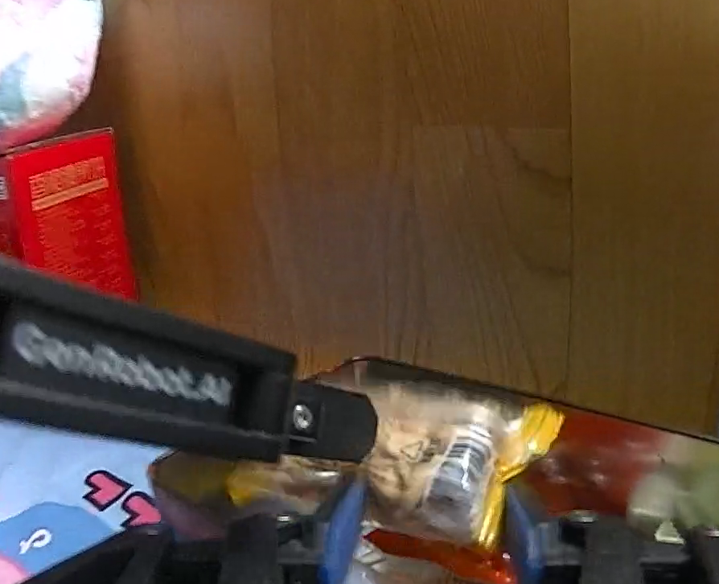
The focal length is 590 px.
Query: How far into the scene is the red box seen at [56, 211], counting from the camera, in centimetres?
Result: Roughly 37.0 centimetres from the viewpoint.
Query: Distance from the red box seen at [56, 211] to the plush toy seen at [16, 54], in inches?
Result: Roughly 4.4 inches in a straight line.
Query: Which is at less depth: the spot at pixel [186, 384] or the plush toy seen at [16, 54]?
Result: The spot at pixel [186, 384] is in front.
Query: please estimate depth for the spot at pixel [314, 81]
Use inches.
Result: Approximately 13.2 inches.
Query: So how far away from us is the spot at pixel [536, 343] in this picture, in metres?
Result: Maybe 0.332 metres.
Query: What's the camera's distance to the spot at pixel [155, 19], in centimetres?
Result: 37.9 centimetres or so.
